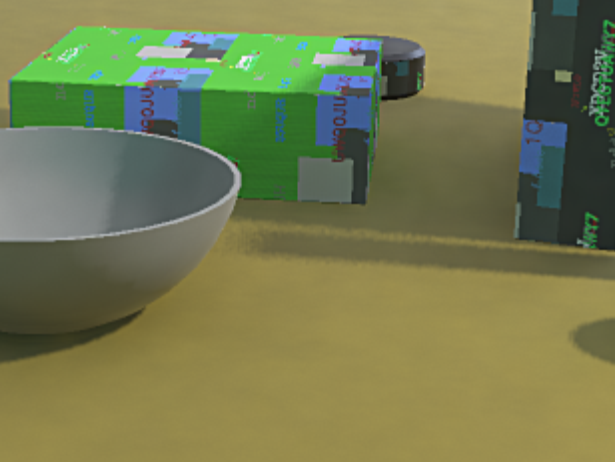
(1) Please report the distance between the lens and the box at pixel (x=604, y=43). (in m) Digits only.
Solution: 0.765
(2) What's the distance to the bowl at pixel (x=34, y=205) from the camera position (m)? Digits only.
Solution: 0.762
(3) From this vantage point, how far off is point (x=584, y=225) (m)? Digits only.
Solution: 0.796
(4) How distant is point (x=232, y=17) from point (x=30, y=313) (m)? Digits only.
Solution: 0.841
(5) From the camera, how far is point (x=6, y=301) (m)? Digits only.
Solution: 0.619
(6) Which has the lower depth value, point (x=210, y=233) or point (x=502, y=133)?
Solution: point (x=210, y=233)
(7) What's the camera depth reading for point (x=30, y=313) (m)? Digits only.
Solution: 0.628
